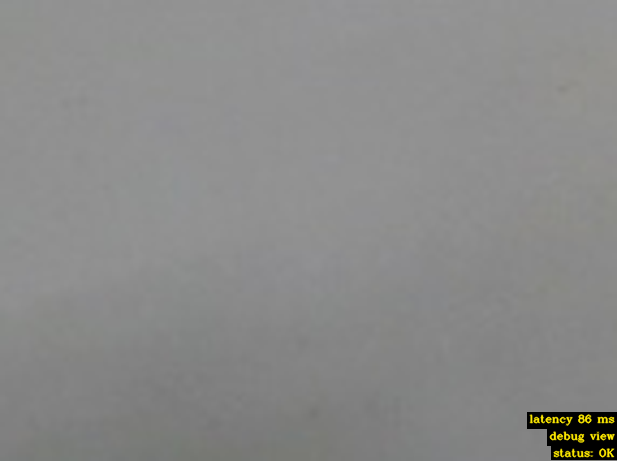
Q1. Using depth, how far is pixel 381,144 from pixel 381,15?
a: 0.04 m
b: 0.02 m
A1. a

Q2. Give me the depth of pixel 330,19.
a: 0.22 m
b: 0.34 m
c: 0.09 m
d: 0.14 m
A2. a

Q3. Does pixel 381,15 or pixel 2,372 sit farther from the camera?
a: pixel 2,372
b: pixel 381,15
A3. b

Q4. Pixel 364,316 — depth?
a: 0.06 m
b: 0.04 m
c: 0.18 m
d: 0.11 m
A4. c

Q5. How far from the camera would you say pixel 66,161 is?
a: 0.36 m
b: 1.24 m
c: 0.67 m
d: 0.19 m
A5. d

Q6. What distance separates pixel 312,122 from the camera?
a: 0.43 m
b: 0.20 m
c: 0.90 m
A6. b

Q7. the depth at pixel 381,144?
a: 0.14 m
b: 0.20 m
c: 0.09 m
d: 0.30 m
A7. b

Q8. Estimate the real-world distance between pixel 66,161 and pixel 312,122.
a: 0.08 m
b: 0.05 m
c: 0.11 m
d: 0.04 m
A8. b

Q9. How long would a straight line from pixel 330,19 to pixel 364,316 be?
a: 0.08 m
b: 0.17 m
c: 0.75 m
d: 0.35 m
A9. a

